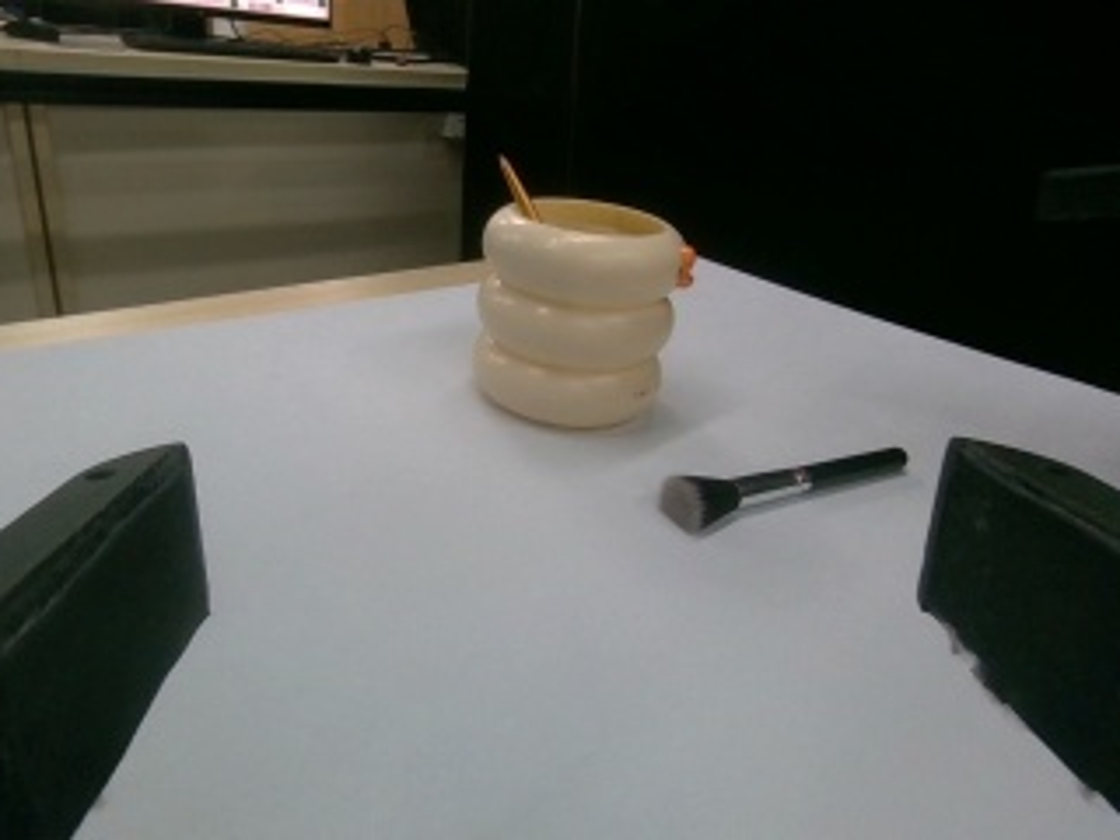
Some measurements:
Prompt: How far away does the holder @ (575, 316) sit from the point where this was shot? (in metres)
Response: It's 0.359 metres away.

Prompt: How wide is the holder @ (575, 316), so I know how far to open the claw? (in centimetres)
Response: About 9.8 centimetres across.

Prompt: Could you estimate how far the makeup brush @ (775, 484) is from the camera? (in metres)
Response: Around 0.340 metres.

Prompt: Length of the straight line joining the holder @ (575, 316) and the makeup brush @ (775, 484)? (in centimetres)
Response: It comes to 11.9 centimetres.

